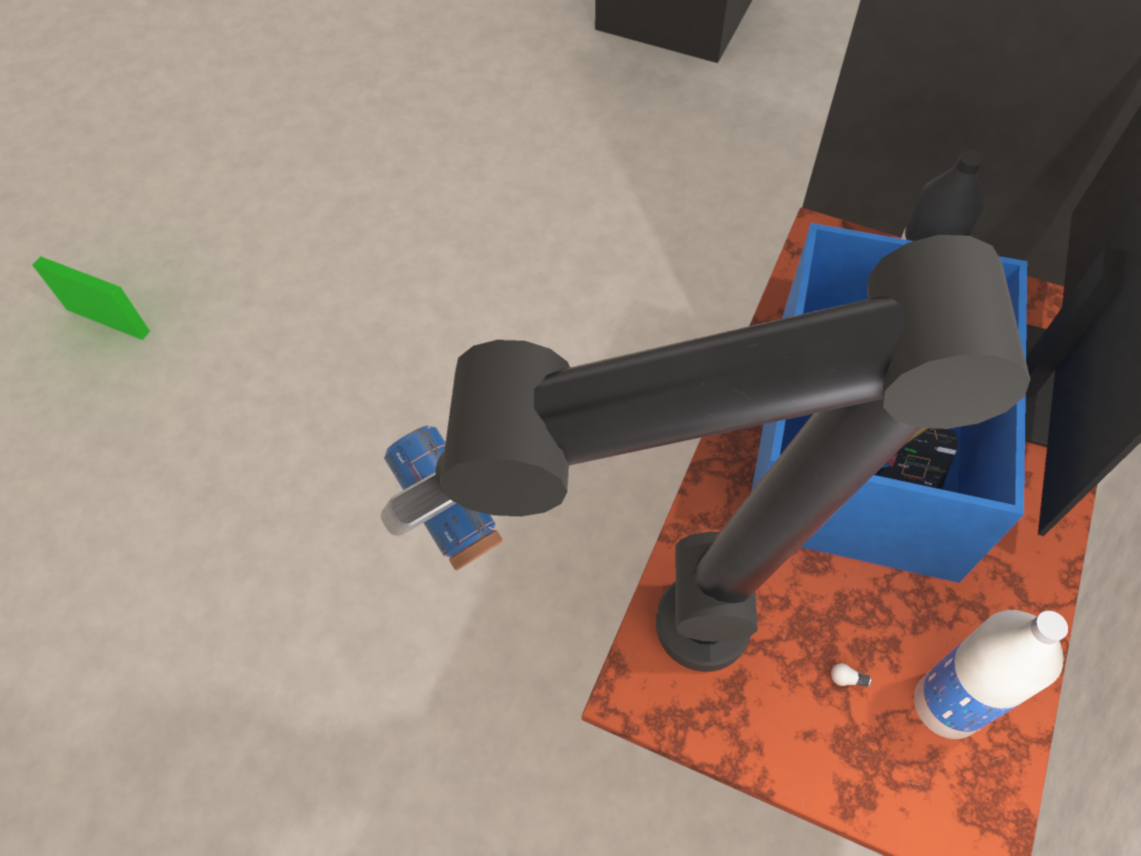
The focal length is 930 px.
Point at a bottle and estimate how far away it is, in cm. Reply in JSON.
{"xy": [991, 672], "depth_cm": 99.9}
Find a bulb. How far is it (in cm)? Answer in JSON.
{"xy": [849, 676], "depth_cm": 120.2}
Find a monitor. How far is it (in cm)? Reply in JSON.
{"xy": [1092, 340], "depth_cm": 125.6}
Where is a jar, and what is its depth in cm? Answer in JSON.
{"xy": [454, 521], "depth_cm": 92.9}
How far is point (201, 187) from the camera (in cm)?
295.7
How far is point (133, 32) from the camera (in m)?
3.352
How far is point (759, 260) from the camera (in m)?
2.777
